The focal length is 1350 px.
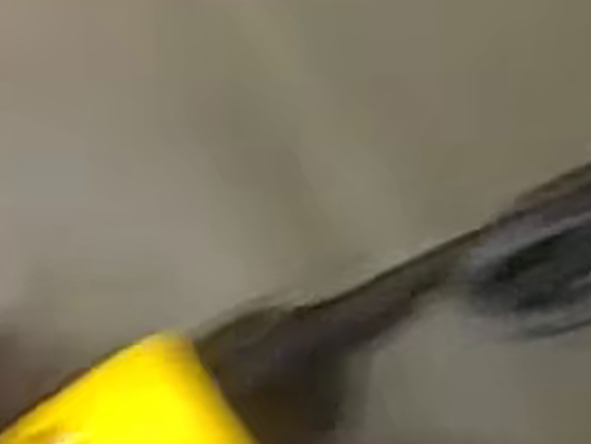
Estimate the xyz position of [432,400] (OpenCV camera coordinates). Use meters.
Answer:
(0.028, 0.036, 0.273)

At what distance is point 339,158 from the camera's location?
29.0 cm

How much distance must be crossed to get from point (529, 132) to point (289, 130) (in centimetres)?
5.3

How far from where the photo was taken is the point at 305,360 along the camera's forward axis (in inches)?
10.23

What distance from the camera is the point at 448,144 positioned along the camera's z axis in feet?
0.959

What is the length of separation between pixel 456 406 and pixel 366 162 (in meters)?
0.056

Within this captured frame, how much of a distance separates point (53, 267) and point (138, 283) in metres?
0.018

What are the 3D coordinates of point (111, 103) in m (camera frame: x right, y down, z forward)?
(-0.038, -0.025, 0.284)

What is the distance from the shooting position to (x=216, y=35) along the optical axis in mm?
289

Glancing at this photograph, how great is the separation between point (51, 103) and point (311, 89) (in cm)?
5.5

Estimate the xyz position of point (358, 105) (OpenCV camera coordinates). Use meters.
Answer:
(0.014, -0.025, 0.292)

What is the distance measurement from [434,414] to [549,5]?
93mm

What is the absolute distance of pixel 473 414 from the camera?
273 millimetres

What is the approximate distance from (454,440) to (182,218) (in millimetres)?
72

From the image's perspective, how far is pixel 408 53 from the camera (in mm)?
293

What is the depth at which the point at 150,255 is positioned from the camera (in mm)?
282

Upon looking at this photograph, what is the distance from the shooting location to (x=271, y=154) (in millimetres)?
289

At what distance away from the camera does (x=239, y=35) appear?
29.0 centimetres
